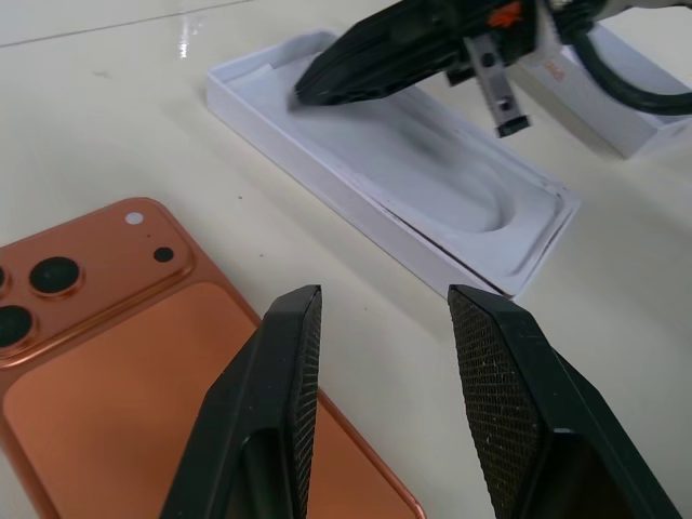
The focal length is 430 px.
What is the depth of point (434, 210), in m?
0.215
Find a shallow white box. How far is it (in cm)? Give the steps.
Position in the image: (430, 188)
Edge pixels: (237, 59), (539, 265)
Size in pixels = √((539 - 237)² + (265 - 59)²) = 366 px
Physical size ≈ 18.2 cm
Distance = focal length · physical size / size in pixels = 430 · 18.2 / 366 = 21.4 cm
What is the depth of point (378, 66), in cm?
19.2
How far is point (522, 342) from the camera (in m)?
0.070
